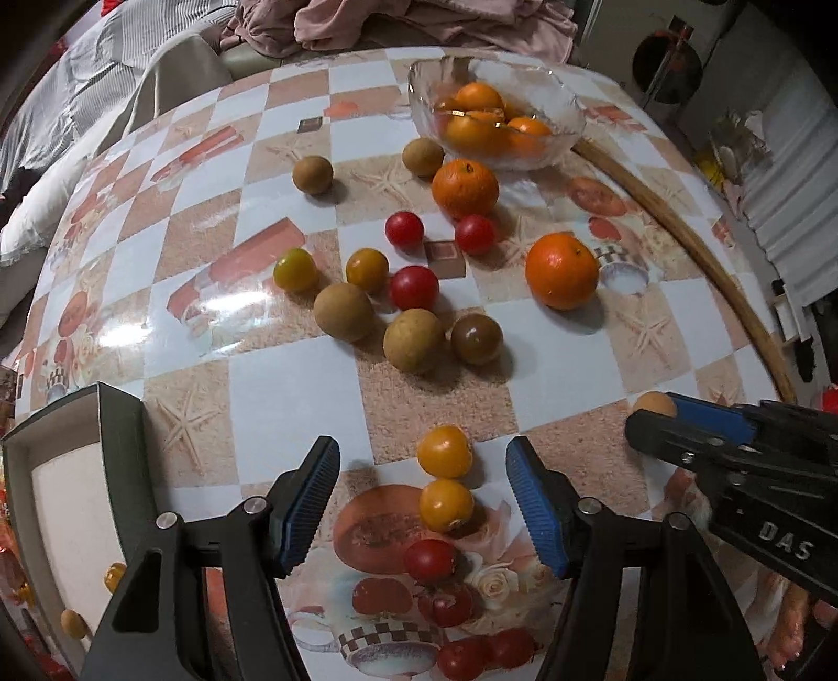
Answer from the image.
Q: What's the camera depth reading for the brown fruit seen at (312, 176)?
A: about 0.160m
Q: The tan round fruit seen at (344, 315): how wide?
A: about 0.024m
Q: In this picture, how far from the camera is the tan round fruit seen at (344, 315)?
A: about 0.132m
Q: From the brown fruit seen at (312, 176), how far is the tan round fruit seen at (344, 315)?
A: about 0.098m
